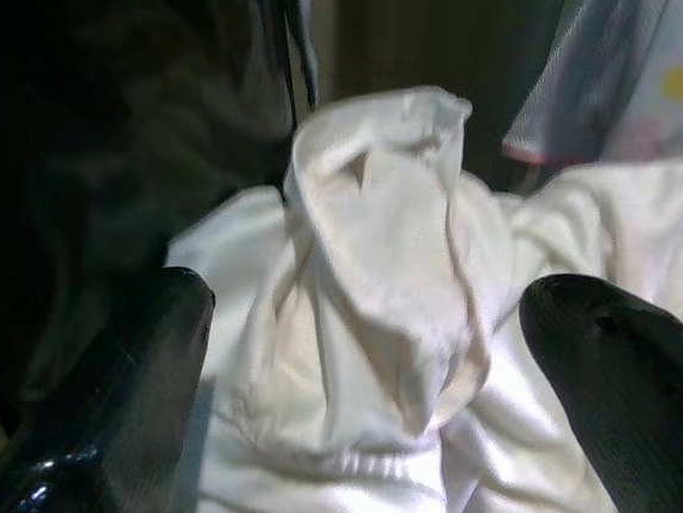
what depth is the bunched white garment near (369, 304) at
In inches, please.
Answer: Roughly 5.4 in.
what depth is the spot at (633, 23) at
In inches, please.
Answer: Roughly 12.3 in.
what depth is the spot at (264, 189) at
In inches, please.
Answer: Roughly 7.0 in.
